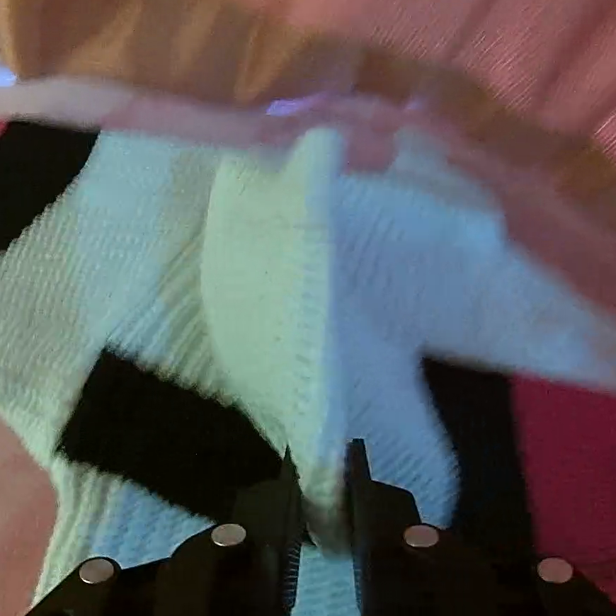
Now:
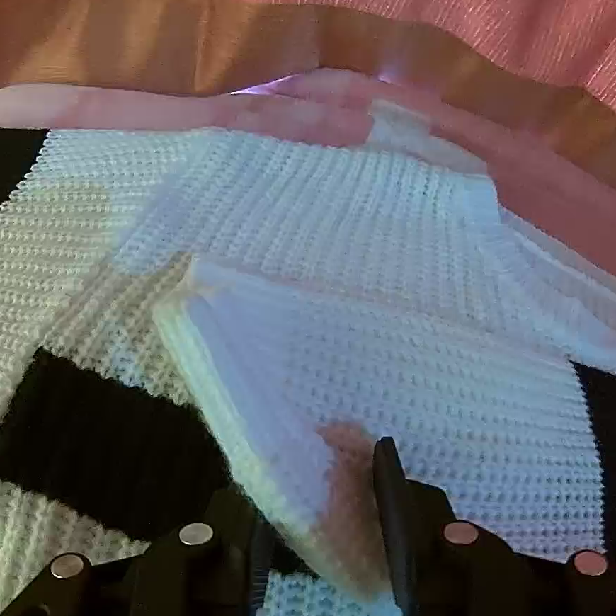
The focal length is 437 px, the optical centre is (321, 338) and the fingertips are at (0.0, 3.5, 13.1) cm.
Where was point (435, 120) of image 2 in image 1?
[454, 153]
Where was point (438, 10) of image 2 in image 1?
[471, 57]
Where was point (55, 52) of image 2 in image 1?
[104, 50]
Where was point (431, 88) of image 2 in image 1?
[454, 123]
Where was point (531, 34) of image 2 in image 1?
[554, 85]
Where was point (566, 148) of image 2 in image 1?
[568, 191]
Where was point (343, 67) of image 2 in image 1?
[376, 94]
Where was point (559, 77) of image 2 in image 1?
[570, 128]
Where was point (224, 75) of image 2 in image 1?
[265, 89]
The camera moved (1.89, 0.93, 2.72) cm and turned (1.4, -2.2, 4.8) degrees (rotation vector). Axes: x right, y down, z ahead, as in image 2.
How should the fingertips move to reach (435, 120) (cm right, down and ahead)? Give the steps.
Match in image 1: (454, 153)
Lens distortion: too large to triangulate
Depth by eye ≈ 23.5 cm
Right of the camera ≈ 6.9 cm
Down from the camera ≈ -13.3 cm
Offset = (right, down, depth) - fingertips = (6.9, -13.3, 23.5) - (0.0, 3.5, 13.1) = (6.9, -16.8, 10.4) cm
Between the fingers? no
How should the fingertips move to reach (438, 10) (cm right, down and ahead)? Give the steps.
Match in image 1: (471, 57)
Lens distortion: too large to triangulate
Depth by eye ≈ 18.0 cm
Right of the camera ≈ 6.3 cm
Down from the camera ≈ -17.7 cm
Offset = (right, down, depth) - fingertips = (6.3, -17.7, 18.0) - (0.0, 3.5, 13.1) = (6.3, -21.2, 4.9) cm
Between the fingers? no
